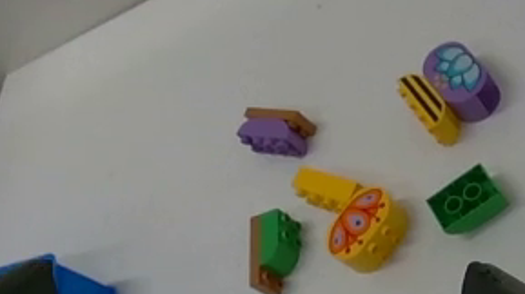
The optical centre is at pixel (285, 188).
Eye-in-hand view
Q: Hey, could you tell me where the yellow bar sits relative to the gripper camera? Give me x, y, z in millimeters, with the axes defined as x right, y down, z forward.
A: 30, -1, 573
